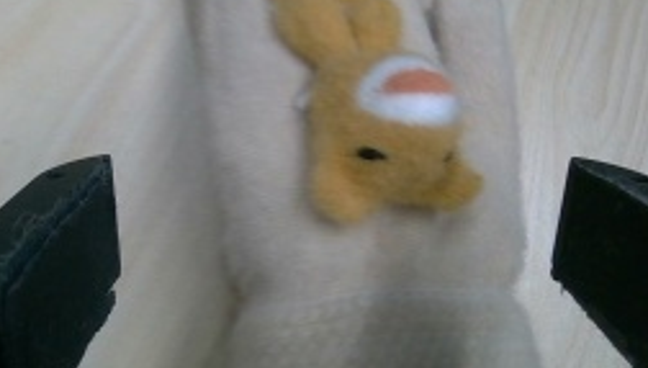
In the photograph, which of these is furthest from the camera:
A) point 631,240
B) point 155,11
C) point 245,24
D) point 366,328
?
point 155,11

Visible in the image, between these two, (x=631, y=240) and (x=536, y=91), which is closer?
(x=631, y=240)

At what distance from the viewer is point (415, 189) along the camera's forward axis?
13.4 cm

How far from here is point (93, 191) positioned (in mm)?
82

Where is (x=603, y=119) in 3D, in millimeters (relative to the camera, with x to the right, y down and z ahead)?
(99, -23, 203)

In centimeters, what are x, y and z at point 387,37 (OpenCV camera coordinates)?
(1.8, -4.2, 15.8)

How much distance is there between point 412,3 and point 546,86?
0.210ft

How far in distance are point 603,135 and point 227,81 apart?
0.134 metres

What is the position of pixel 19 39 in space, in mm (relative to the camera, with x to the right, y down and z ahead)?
(-100, -47, 174)

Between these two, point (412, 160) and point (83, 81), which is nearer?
point (412, 160)

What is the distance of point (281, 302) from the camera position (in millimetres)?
131

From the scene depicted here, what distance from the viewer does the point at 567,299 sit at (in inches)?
6.96

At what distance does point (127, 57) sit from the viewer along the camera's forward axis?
0.587 feet

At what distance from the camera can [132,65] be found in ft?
0.585

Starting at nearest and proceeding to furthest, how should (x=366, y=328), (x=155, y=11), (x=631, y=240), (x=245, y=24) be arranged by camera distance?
(x=631, y=240) → (x=366, y=328) → (x=245, y=24) → (x=155, y=11)

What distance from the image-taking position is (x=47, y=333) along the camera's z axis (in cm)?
7.0

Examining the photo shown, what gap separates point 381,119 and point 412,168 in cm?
1.3

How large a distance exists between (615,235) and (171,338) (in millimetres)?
114

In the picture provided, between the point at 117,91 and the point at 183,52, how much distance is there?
0.026 metres

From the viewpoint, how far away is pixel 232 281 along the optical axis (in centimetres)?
15.9

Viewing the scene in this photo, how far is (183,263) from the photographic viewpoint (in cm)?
15.9

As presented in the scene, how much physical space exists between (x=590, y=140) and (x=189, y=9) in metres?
0.147

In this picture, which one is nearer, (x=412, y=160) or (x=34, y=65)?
(x=412, y=160)
